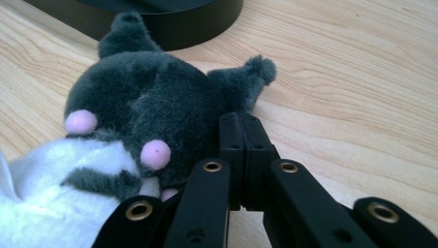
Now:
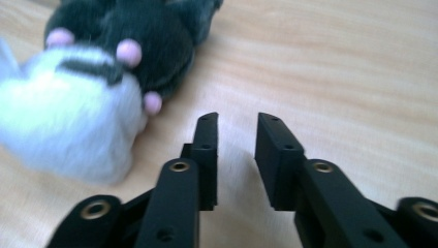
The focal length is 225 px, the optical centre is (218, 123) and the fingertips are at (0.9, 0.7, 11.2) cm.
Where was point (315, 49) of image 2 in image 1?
[349, 124]
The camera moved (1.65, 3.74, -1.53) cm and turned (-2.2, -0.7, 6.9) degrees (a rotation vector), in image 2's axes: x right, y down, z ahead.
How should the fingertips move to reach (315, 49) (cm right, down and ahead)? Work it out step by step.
In image 1: (349, 124)
Lens distortion: small
With the camera's turn undone = (349, 124) rotated by (2.2, 0.7, -6.9) degrees = (352, 99)
Shift in y = 99 − 49 = 50 px
Pixels from centre = 99 − 123 = -24 px
Depth = (focal length × move down − pixels from centre × move ahead) ÷ shift = (225 × 3.74 − (-24) × (-1.53)) ÷ 50 = (841.5 − 36.72) ÷ 50 = 804.78 ÷ 50 = 16.1 cm
Right of the camera = (x − centre x) × depth ÷ focal length = (315 − 218) × 16.1 ÷ 225 = 6.9 cm
Down from the camera = (y − centre y) × depth ÷ focal length = (49 − 123) × 16.1 ÷ 225 = -5.3 cm
From the fingertips = (right, down, depth) − fingertips = (6.9, -5.3, 16.1) − (0.9, 0.7, 11.2) = (6.0, -6.0, 4.9) cm
Between the fingers? no
